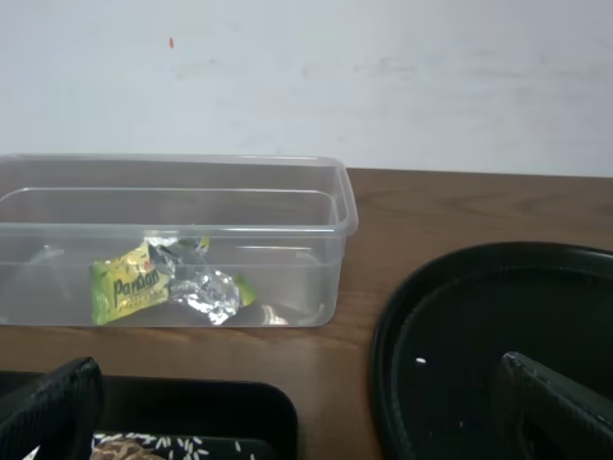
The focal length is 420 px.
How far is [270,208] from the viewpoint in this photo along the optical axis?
1.325 feet

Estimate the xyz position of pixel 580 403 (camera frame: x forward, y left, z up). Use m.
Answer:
(0.070, -0.046, -0.029)

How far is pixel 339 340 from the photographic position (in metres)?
0.32

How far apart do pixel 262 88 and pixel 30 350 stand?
0.41 m

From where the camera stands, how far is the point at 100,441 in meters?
0.23

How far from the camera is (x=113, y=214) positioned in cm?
39.8

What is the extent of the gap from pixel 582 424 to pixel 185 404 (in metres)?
0.22

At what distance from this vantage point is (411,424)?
0.26 m

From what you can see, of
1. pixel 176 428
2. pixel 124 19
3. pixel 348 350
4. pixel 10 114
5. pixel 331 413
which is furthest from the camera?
pixel 10 114

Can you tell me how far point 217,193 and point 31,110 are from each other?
0.39 metres

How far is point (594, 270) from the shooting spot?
0.40 metres

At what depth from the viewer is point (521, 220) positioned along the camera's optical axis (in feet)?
1.62

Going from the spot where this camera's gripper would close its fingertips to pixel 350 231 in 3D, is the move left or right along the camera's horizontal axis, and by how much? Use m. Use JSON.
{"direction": "right", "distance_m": 0.033}

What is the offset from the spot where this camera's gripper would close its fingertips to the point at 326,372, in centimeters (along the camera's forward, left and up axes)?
(20.1, -1.7, -6.8)

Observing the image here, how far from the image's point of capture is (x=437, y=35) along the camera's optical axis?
1.717ft

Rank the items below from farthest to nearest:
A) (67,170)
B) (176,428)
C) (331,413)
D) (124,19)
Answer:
(124,19) > (67,170) > (331,413) > (176,428)

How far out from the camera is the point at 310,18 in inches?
20.38

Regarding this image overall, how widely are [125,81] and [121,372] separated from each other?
42.3cm

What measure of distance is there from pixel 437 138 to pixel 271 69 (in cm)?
25.0

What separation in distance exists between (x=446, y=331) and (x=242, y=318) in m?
0.16

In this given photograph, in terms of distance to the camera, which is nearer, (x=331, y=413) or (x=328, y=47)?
(x=331, y=413)

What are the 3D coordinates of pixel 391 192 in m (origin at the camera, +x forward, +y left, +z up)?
(0.550, -0.112, 0.050)

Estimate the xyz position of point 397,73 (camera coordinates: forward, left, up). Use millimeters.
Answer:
(549, -120, 206)

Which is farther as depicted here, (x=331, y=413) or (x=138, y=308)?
(x=138, y=308)

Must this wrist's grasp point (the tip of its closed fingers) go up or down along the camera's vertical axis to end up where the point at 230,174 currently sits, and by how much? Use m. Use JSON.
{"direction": "up", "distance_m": 0.086}

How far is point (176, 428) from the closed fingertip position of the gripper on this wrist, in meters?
0.19
